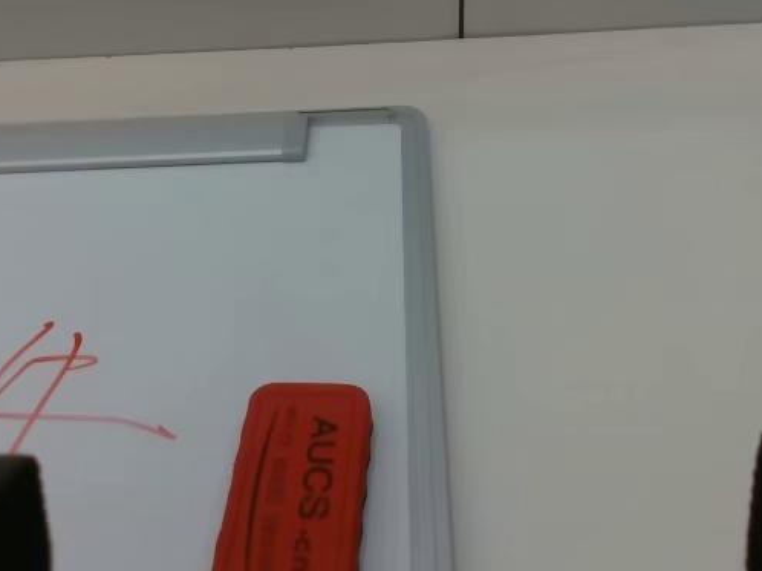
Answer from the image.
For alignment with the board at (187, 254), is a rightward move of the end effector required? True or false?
false
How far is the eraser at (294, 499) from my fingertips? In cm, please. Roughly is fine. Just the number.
28
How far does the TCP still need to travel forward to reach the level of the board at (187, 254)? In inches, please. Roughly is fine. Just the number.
15
